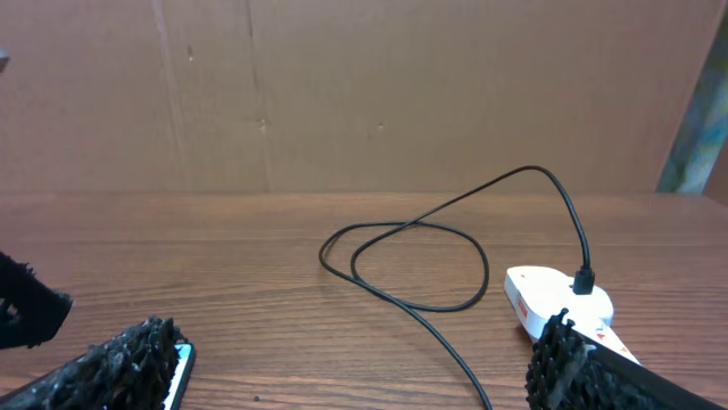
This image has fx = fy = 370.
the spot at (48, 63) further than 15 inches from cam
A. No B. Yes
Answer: B
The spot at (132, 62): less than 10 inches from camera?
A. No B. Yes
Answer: A
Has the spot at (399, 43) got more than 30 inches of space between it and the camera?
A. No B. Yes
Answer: A
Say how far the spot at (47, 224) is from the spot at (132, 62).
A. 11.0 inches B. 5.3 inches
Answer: A
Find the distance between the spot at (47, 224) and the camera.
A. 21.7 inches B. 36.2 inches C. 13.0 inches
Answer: A
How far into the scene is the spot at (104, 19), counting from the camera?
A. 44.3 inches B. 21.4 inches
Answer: B
